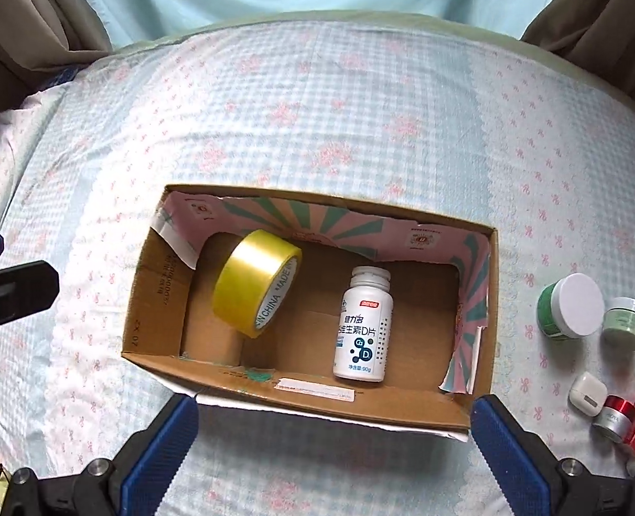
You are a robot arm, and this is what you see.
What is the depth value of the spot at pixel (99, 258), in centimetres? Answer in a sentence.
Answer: From where the picture was taken, the spot at pixel (99, 258) is about 39.2cm away.
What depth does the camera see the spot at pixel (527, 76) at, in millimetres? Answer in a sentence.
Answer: The distance between the lens and the spot at pixel (527, 76) is 404mm.
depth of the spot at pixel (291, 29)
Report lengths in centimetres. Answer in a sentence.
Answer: The estimated depth of the spot at pixel (291, 29) from the camera is 49.8cm.
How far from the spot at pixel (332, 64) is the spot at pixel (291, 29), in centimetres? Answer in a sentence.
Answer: Going straight from the spot at pixel (291, 29) to the spot at pixel (332, 64) covers 15.6cm.
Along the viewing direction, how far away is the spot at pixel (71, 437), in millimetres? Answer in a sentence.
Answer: The spot at pixel (71, 437) appears at a camera distance of 321mm.
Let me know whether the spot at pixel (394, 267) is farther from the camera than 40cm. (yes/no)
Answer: no
